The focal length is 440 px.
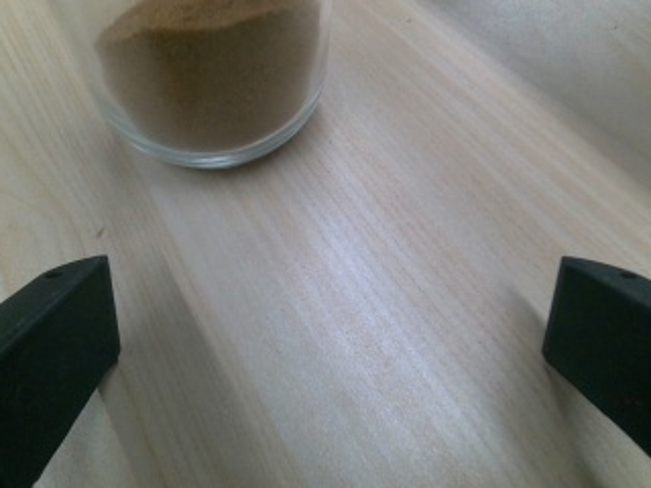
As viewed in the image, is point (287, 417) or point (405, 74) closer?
point (287, 417)

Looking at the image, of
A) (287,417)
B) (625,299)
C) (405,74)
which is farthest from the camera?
(405,74)

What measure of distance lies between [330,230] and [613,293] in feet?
0.27

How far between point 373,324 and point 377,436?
31 mm

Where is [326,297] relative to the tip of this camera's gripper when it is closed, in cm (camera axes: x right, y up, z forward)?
(0.0, -0.8, 2.5)

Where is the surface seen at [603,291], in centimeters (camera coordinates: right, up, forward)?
(5.2, -0.9, 8.7)

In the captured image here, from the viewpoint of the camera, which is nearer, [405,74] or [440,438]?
[440,438]

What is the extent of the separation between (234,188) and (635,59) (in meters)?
0.17

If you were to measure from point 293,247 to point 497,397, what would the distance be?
0.07 m

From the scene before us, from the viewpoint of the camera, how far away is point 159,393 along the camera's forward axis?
12.0 cm

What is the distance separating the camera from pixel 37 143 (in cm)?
15.7

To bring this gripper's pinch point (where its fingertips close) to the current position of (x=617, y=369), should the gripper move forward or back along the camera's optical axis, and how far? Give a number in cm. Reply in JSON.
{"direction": "back", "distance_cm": 2.7}

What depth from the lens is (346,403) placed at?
0.405ft

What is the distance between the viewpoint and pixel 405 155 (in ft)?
0.54

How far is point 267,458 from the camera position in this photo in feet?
0.38

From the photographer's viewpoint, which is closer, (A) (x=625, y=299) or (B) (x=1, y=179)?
(A) (x=625, y=299)

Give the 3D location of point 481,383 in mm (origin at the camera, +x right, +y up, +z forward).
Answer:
(44, -40, 129)

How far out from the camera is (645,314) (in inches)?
3.18

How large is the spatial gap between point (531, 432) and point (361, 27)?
167 mm

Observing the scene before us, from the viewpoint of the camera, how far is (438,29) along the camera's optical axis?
0.644 ft

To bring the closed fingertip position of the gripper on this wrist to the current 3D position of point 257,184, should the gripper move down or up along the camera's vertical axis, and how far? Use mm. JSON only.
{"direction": "up", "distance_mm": 30}

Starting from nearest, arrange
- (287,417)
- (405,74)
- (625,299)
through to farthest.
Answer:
(625,299)
(287,417)
(405,74)

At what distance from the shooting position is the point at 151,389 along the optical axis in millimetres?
121

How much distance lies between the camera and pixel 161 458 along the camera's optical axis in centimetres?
11.3

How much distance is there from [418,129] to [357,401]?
0.336ft

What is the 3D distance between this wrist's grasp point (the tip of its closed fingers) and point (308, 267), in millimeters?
29

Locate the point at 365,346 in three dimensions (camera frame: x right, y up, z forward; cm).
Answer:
(1.1, -3.0, 13.1)
